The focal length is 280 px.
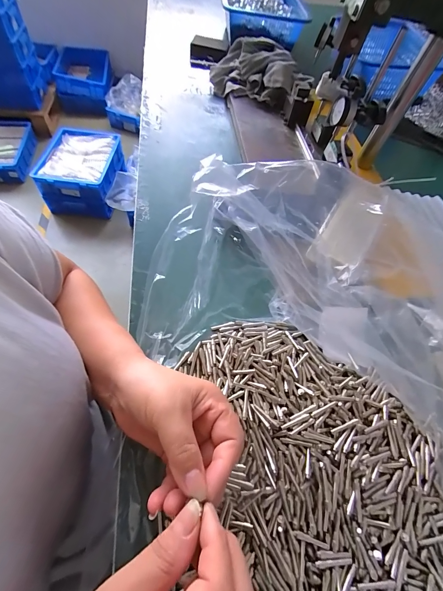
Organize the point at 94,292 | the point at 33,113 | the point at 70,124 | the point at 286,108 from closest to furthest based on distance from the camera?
the point at 94,292 < the point at 286,108 < the point at 33,113 < the point at 70,124

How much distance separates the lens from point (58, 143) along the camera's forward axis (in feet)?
4.680

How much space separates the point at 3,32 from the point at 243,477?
7.561 feet

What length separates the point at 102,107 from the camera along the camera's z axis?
1.884m

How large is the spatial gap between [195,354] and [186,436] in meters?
0.118

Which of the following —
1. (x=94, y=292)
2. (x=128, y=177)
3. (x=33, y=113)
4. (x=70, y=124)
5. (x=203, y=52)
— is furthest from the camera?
(x=70, y=124)

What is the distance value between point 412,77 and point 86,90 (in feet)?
7.128

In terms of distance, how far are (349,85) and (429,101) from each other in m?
0.362

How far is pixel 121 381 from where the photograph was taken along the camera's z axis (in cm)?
23.7

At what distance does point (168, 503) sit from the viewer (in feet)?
0.633

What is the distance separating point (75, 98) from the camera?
74.53 inches

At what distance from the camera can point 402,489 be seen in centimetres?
24.3

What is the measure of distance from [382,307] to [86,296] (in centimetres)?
35.5

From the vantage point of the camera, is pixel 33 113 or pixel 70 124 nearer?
pixel 33 113

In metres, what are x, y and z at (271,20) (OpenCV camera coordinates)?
(0.128, -0.704, 0.724)

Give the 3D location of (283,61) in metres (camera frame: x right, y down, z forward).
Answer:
(0.128, -0.486, 0.590)

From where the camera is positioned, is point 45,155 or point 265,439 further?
point 45,155

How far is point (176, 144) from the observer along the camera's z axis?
1.792 feet

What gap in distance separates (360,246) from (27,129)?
2064mm

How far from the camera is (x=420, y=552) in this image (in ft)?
0.767

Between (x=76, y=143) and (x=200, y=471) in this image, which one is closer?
(x=200, y=471)

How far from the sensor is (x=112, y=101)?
73.87 inches

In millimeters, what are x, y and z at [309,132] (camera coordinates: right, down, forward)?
(187, -346, 602)
